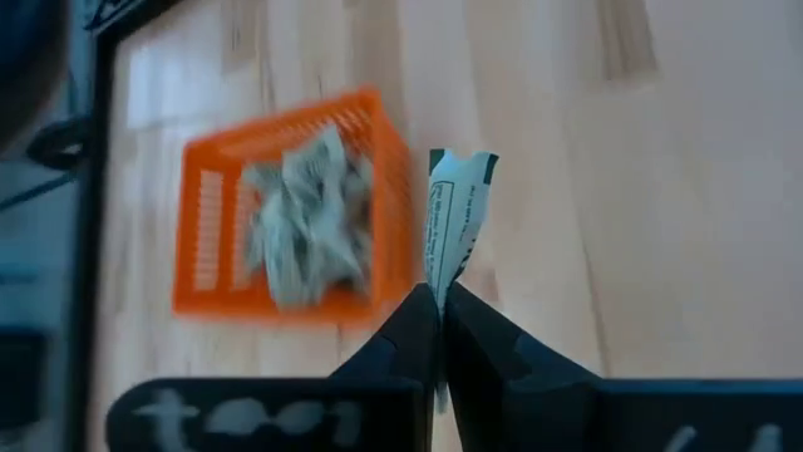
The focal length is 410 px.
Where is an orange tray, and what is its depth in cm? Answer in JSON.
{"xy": [218, 293], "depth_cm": 26.7}
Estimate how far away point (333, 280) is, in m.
0.222
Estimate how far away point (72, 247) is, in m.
0.409
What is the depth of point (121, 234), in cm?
40.2
